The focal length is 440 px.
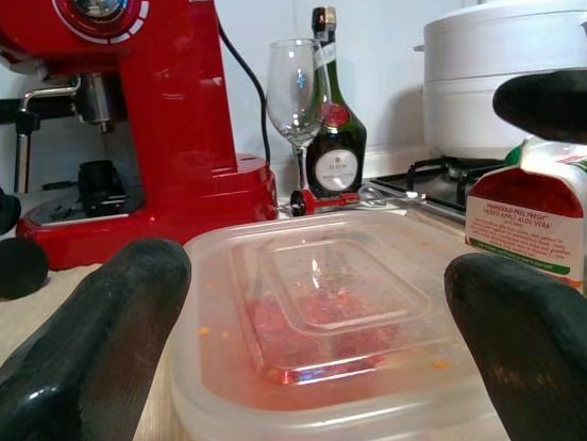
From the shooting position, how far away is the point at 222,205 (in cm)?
43.7

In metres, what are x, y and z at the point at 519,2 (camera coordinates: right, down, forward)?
(0.241, -0.233, 0.472)

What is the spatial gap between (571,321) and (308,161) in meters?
0.507

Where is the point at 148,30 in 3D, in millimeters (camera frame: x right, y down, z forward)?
(-129, -169, 385)

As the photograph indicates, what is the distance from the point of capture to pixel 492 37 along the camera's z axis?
0.487m

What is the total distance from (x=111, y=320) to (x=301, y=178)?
49.9 cm

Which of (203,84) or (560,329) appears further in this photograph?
(203,84)

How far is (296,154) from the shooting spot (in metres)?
0.553

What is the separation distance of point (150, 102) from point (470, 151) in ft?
1.219

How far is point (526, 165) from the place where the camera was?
21.7 cm

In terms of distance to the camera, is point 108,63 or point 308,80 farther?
point 308,80

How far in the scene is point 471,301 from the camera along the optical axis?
0.297 ft

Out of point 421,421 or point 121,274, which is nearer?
point 121,274

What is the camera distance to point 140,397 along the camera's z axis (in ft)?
0.252

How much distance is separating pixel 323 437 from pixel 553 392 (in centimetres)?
5.3

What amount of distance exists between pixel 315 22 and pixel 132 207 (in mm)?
324

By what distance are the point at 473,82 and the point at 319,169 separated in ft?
0.679

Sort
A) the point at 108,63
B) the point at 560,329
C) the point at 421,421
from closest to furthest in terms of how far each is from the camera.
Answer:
the point at 560,329 < the point at 421,421 < the point at 108,63

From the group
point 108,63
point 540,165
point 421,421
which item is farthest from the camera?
point 108,63

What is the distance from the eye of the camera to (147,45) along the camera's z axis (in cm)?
38.9

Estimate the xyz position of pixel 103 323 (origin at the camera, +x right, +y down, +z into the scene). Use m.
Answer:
(-0.028, 0.015, 0.064)

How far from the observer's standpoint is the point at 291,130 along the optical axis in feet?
1.764

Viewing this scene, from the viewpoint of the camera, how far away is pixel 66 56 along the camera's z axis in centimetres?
37.5
